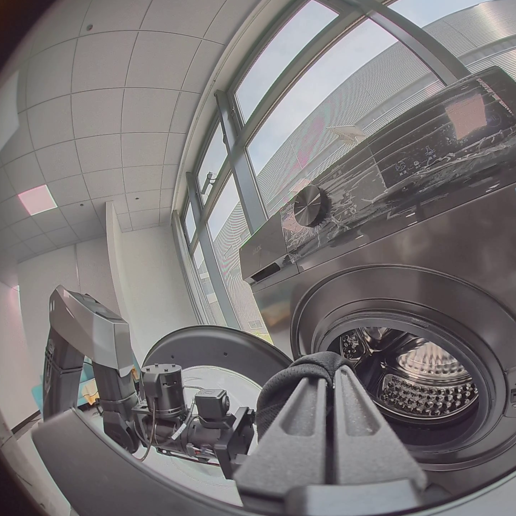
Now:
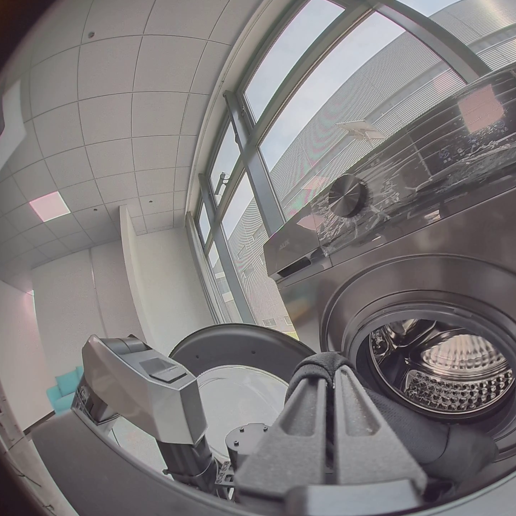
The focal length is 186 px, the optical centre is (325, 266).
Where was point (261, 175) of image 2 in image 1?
[247, 176]
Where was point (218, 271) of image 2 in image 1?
[203, 272]
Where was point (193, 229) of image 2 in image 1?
[179, 228]
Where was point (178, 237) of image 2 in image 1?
[163, 235]
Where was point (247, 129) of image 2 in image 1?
[235, 130]
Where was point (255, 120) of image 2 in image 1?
[244, 121]
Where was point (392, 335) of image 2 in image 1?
[368, 339]
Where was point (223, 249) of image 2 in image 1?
[208, 249]
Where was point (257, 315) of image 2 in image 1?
[241, 317]
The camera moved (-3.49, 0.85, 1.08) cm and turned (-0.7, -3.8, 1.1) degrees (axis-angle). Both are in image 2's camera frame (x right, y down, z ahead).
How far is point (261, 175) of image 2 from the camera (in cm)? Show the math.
Same point in image 1: (247, 176)
Lens distortion: too large to triangulate
Depth by eye ≈ 141.6 cm
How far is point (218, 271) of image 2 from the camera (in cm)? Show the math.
Same point in image 1: (203, 272)
Lens distortion: too large to triangulate
Depth by eye ≈ 292.7 cm
